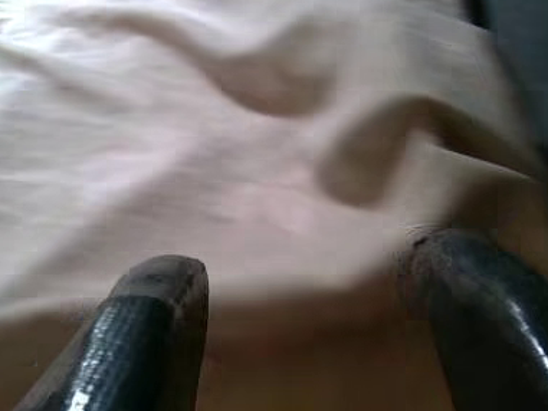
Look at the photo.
farther from lens, pixel [439, 141] or pixel [308, 336] = pixel [439, 141]
depth of pixel [81, 338] (centimeters) = 6.7
distance camera to pixel [281, 97] (centimeters) = 25.7
Euclidean distance pixel [248, 145] to pixel [281, 97] (centimeters) = 2.7
pixel [248, 145] depth (from camera) (centimeters) = 25.0
farther of pixel [521, 272] and pixel [302, 200] = pixel [302, 200]
pixel [81, 338]–pixel [439, 141] distance (centimeters) = 13.7
